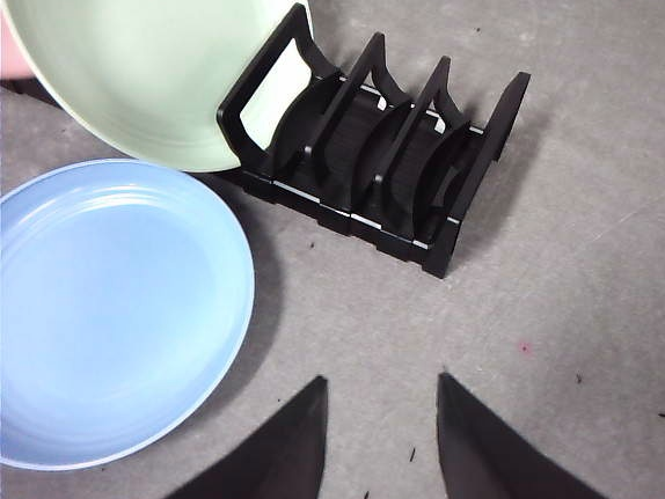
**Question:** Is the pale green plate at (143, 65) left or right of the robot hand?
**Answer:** left

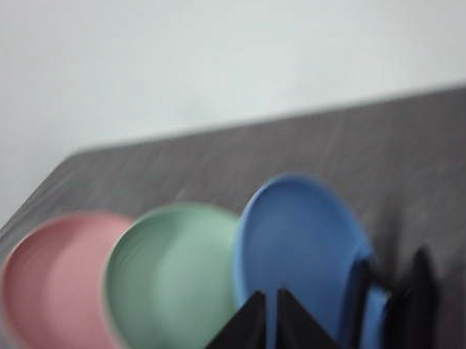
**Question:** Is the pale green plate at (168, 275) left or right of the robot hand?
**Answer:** left

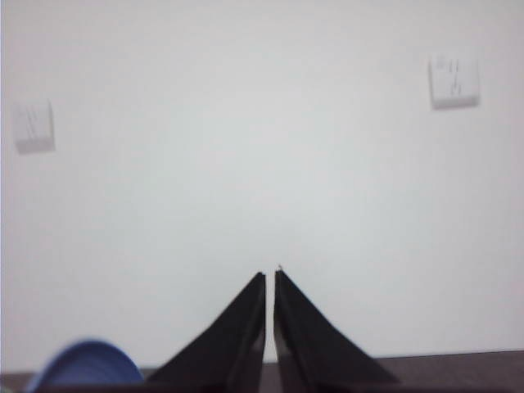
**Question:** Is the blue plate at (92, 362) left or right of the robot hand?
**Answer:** left

